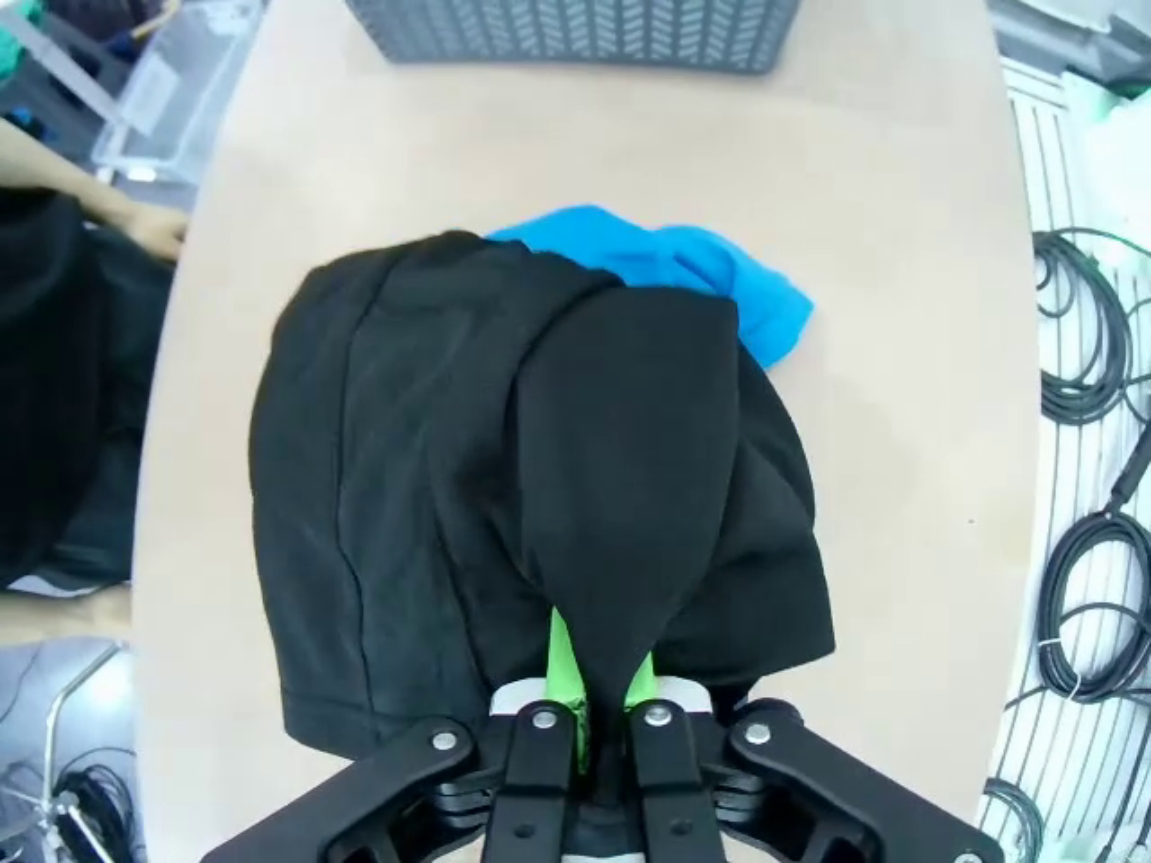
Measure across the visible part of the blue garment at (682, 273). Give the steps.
Real size: about 14.8 cm
Opposite edges: (552, 212), (801, 330)
Apparent size = sqrt((801 - 552)^2 + (330 - 212)^2) = 276 px
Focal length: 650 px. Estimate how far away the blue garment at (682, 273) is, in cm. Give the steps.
Depth = focal length * real size / apparent size = 650 * 14.8 / 276 = 34.9 cm
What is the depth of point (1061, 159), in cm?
49.6
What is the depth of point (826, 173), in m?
0.37
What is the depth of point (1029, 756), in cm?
44.3
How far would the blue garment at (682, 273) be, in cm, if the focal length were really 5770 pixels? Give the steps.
Depth = focal length * real size / apparent size = 5770 * 14.8 / 276 = 309.4 cm
